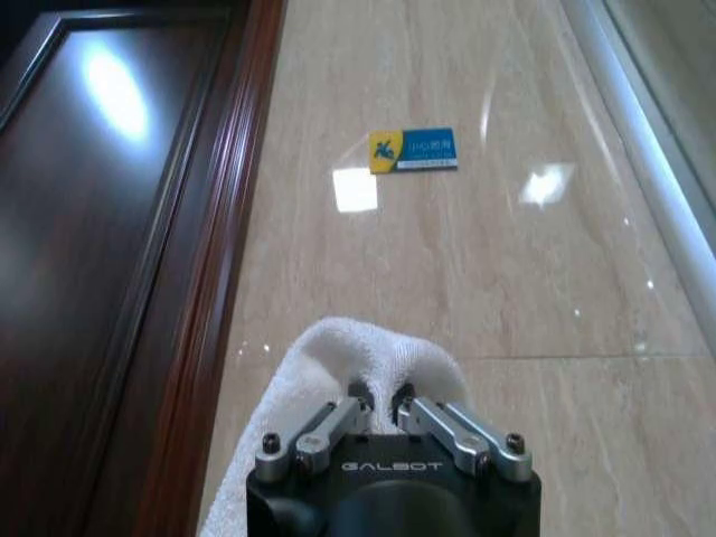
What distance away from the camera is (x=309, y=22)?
26.83 inches

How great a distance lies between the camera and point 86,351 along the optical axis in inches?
20.66

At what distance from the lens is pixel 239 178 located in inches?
19.30

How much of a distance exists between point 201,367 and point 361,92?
394mm

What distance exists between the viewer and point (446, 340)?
0.394 meters

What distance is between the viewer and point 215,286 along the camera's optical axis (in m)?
0.419

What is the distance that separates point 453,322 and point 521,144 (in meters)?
0.243

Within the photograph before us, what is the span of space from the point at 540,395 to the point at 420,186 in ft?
0.797

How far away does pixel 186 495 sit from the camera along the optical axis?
1.061ft

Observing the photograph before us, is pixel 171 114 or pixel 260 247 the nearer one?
pixel 260 247

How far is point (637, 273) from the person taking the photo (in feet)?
1.365

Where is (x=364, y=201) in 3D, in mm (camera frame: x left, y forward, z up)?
(-1, 485, 72)

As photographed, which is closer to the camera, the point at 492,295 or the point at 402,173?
the point at 492,295

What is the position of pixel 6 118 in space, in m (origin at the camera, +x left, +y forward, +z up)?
(0.764, 0.773, 0.250)

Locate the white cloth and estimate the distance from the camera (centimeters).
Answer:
(364,359), 21.0 centimeters

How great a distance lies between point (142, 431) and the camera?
1.541ft

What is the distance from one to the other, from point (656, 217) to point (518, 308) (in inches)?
8.14

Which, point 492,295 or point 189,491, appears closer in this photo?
point 189,491
